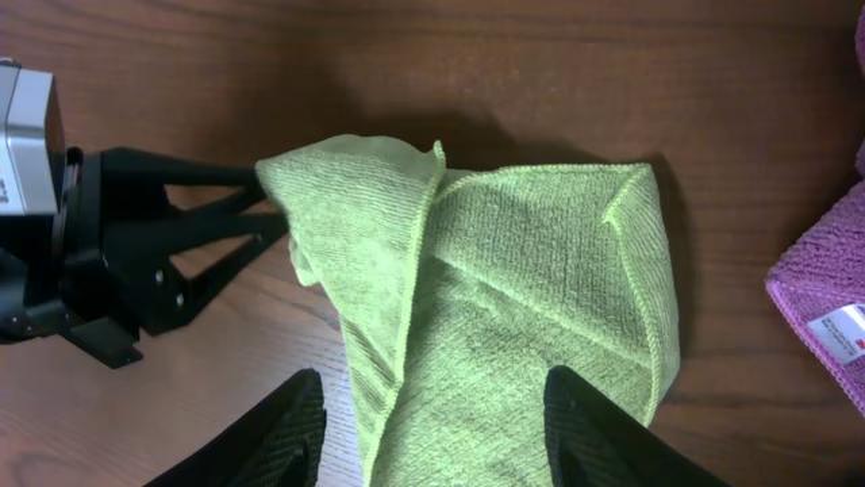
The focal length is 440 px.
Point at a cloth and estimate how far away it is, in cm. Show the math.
Position in the image: (493, 275)
Edge pixels: (340, 312), (675, 305)
Size in the image = sqrt((675 - 340)^2 + (312 - 305)^2) = 335 px
Real size: about 17.5 cm
Depth = focal length * real size / size in the image = 440 * 17.5 / 335 = 23.0 cm
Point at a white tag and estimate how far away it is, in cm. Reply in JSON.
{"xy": [839, 326], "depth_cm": 18.4}
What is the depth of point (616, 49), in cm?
22.0
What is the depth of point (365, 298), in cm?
24.4
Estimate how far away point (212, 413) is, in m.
0.34
